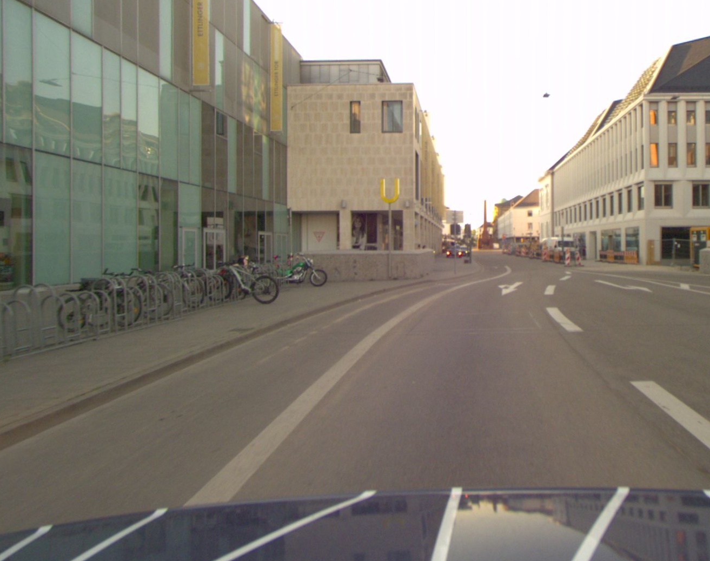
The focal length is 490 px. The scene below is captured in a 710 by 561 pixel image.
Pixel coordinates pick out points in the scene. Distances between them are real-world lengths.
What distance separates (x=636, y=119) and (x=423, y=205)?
1925 centimetres

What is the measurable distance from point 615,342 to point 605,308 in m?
4.03

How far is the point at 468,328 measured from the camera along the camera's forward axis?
9336mm

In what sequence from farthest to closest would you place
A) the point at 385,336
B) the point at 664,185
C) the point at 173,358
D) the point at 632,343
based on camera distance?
the point at 664,185
the point at 385,336
the point at 173,358
the point at 632,343

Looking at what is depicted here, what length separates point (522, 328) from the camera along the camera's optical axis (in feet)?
29.6

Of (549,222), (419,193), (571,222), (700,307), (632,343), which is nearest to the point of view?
(632,343)

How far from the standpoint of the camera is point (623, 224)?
39126 millimetres

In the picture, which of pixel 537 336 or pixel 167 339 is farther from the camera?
pixel 167 339

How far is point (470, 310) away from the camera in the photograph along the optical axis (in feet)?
38.6

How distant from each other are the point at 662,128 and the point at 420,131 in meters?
19.7

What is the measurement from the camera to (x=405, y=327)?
998 centimetres

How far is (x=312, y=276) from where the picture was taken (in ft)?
63.8

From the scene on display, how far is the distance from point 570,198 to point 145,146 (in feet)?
172

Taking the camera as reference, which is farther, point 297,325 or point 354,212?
point 354,212

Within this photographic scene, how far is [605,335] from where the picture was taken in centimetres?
790

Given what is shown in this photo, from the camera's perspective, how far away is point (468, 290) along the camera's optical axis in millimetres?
16978

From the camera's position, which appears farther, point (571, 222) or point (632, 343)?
point (571, 222)

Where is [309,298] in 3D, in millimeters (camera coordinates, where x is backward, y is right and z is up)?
(-15385, -1169, -514)

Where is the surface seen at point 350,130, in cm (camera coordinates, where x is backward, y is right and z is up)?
(-3825, -5, 1164)

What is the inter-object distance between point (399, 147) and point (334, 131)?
17.2ft

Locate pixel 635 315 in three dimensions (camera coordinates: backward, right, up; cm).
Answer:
(-953, 595, -78)

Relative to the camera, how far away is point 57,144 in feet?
61.8

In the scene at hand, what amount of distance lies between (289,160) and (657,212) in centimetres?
2882
